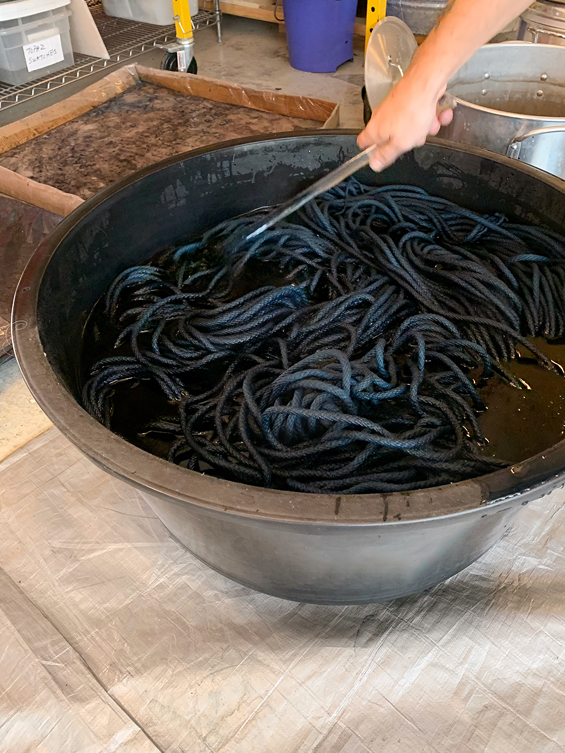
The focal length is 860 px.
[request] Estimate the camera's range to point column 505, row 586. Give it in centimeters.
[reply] ~165.6 centimeters.
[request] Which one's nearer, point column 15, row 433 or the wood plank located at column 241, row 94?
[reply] Point column 15, row 433.
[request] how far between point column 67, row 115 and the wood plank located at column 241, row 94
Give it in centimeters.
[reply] ~55.4 centimeters.
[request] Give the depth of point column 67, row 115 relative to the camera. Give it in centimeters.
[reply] ~271.7 centimeters.
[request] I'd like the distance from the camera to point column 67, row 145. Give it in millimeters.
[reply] ~2578 millimeters.
